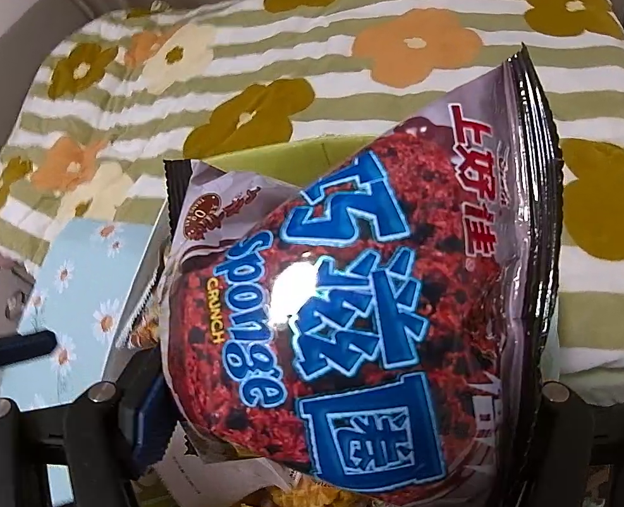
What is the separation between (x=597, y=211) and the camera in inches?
16.15

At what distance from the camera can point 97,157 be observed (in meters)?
0.919

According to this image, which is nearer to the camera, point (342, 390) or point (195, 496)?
point (342, 390)

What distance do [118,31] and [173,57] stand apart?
18.36 inches

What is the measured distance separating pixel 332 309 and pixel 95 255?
1.702 feet

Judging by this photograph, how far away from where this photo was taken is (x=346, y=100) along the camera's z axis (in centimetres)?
72.1

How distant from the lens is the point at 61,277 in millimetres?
493

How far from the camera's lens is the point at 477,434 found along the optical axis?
2.52 inches

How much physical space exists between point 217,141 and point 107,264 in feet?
1.348

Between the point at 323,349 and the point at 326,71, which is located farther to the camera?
the point at 326,71

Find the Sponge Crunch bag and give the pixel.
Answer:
(362,287)

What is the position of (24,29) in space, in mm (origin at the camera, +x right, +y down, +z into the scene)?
(-1206, -873, 1058)

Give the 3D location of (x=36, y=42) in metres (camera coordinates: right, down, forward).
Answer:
(-1.157, -0.825, 1.116)

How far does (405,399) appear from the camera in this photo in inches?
2.55

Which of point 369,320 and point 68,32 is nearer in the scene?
point 369,320

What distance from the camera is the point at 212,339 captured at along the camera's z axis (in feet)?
0.259

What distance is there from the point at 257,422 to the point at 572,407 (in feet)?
0.221

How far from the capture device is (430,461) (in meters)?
0.065
